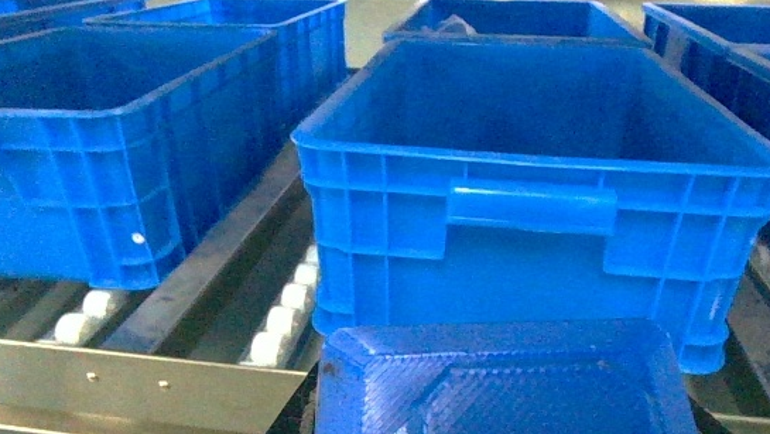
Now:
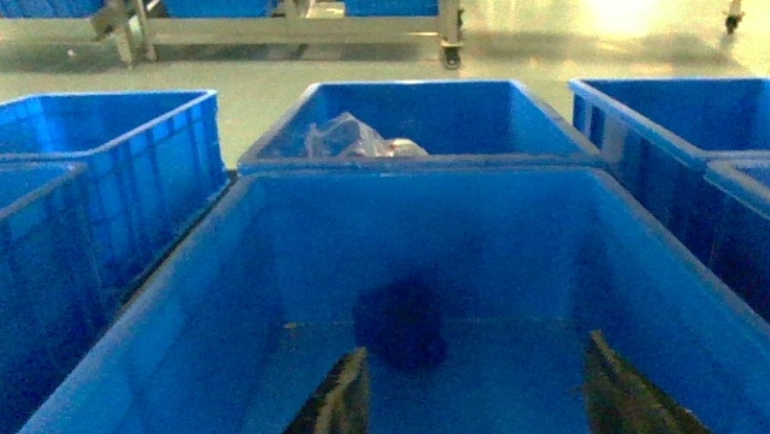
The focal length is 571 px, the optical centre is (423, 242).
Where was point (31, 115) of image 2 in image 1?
[203, 12]
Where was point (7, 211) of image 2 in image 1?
[243, 47]
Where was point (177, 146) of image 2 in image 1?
[320, 37]
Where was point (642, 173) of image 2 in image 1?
[690, 69]
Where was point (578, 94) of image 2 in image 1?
[649, 14]
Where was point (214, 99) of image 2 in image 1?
[343, 6]
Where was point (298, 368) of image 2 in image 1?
hidden
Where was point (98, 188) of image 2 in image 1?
[277, 54]
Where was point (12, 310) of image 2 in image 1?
[242, 112]
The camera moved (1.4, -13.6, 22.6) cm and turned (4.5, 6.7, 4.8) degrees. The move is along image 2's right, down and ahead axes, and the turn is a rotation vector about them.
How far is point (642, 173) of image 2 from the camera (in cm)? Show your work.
Same point in image 1: (690, 69)
Lens distortion: small
Without the rotation = (690, 69) rotated by (-4.5, -6.7, -4.8) degrees = (596, 106)
Shift in y = 106 - 173 = -67 px
Pixels from centre = 106 - 242 = -136 px
Depth = (focal length * move down - pixels from centre * move ahead) / shift = (571 * (-13.6) - (-136) * 22.6) / (-67) = (-7765.6 - (-3073.6)) / (-67) = -4692 / (-67) = 70.0 cm
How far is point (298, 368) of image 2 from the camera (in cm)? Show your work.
Same point in image 1: hidden, so can't triangulate
Depth by eye: about 51.5 cm
